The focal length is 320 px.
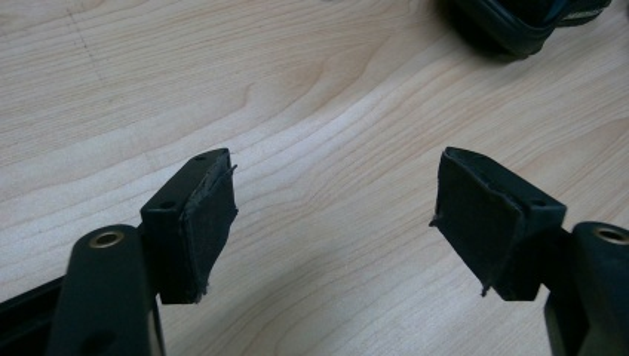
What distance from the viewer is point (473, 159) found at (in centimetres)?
9.3

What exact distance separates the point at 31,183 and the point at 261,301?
11.4 centimetres

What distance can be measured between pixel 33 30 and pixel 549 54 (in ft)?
1.152

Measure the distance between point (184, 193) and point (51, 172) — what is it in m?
0.110

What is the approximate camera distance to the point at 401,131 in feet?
0.627

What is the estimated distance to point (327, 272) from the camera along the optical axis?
0.147 m

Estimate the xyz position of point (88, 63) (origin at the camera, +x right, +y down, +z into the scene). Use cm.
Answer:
(-12.2, -6.2, 17.2)

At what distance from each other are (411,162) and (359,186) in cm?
3.6

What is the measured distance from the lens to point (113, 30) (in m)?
0.185

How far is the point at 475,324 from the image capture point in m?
0.149

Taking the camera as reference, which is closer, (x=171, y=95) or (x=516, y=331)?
(x=516, y=331)

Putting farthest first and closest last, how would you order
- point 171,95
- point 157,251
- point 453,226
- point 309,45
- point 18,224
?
1. point 309,45
2. point 171,95
3. point 18,224
4. point 453,226
5. point 157,251

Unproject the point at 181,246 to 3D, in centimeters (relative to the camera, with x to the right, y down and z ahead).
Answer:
(-3.0, 1.6, 7.2)

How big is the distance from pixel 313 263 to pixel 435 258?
62 millimetres

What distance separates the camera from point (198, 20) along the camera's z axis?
200mm

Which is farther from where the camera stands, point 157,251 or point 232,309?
point 232,309

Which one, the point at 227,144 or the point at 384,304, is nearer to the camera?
the point at 384,304

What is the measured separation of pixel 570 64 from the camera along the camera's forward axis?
253 mm

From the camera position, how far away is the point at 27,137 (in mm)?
149

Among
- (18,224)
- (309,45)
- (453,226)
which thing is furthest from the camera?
(309,45)

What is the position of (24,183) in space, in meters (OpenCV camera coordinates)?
(-0.127, 0.003, 0.140)

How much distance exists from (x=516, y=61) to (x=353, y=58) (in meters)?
0.132

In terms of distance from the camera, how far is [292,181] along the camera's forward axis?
0.164 m
